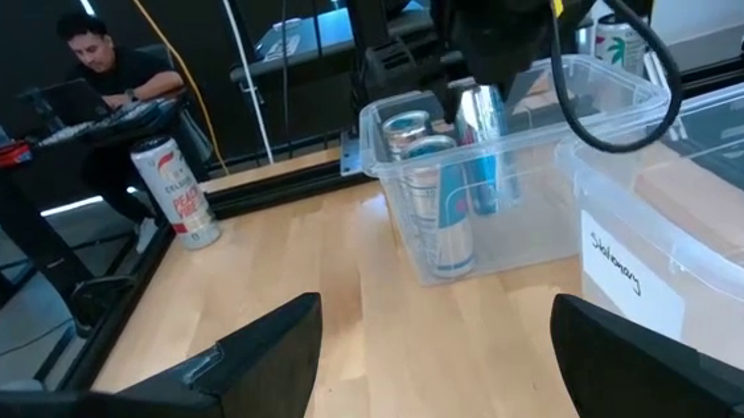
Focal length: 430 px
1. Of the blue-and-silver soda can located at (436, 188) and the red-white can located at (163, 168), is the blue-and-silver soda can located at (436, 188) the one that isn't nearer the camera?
no
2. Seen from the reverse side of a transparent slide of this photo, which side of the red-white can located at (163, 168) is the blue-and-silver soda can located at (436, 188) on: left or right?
left
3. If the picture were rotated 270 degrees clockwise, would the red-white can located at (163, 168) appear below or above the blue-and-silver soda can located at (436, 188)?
below
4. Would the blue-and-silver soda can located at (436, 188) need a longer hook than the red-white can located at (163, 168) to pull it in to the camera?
no
